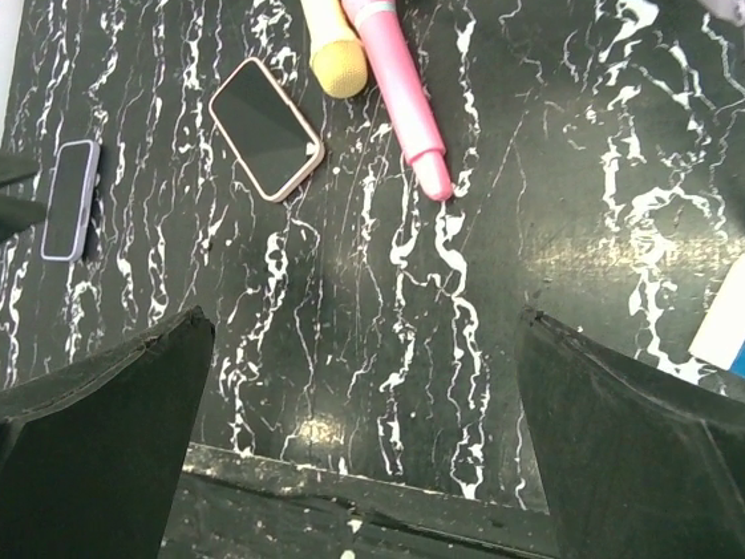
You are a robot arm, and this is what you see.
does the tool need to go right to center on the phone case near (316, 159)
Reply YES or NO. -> NO
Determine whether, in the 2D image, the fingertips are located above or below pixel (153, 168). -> below
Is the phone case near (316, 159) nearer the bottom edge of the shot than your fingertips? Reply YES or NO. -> NO
